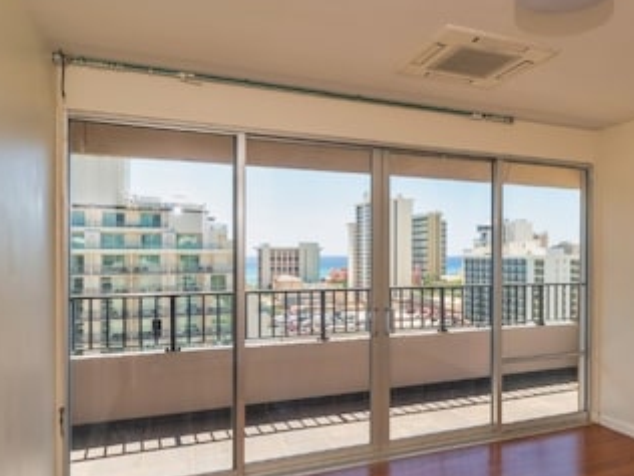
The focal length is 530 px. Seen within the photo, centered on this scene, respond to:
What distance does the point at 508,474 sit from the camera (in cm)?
324

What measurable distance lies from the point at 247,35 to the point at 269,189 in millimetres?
1076

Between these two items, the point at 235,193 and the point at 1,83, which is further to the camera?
the point at 235,193

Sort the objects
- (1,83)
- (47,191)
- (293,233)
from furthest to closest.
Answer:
1. (293,233)
2. (47,191)
3. (1,83)

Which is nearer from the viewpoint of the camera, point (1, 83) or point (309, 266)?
point (1, 83)

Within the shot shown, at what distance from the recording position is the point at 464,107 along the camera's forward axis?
3724mm

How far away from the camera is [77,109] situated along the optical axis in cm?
327

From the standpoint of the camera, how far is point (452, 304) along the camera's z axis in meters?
3.94

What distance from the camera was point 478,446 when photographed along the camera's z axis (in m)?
3.77

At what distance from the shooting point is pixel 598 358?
410cm

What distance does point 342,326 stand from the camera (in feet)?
12.5

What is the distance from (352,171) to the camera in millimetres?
3719

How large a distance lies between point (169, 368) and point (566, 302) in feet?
10.2

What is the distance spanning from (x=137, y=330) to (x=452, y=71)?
95.4 inches

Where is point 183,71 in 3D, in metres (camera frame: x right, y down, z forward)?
(-0.73, -0.97, 3.36)

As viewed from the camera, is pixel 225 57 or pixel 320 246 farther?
pixel 320 246

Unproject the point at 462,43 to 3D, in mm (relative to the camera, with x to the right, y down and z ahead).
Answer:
(736, -974, 2547)

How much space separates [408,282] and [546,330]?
4.65ft

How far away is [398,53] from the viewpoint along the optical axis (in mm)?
2798

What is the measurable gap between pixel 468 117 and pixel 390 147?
670mm

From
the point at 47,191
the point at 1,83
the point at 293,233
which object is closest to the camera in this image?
the point at 1,83

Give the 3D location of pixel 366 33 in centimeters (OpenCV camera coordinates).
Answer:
(26, -100, 259)

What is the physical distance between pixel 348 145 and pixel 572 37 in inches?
66.7
